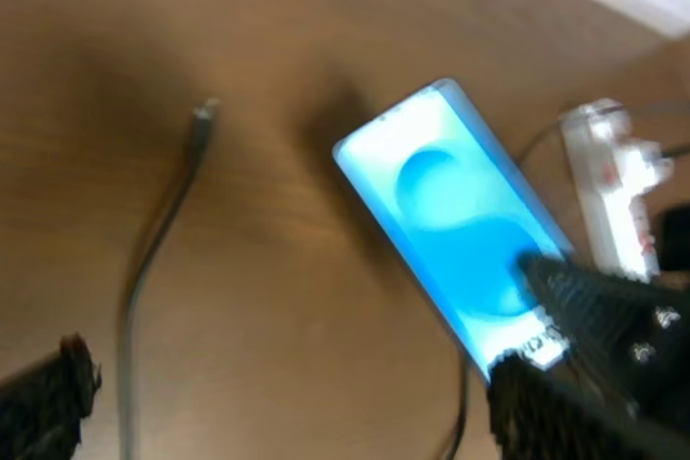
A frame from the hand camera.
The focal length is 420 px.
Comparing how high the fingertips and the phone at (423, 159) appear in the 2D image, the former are lower.
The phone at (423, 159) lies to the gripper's right.
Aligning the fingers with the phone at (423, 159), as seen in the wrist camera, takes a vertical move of 0.008 m up.
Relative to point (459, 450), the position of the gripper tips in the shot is higher.
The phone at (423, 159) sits 0.220 m from the camera.
